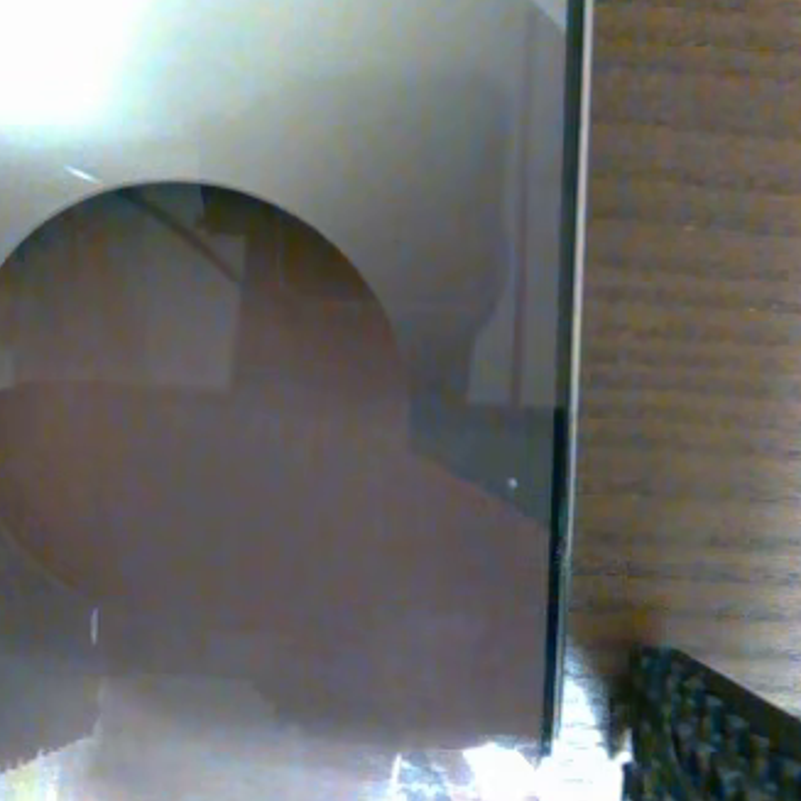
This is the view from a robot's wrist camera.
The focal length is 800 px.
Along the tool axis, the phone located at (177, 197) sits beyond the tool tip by 0.6 centimeters.
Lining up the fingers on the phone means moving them 0.9 centimeters to the left and 5.7 centimeters up.
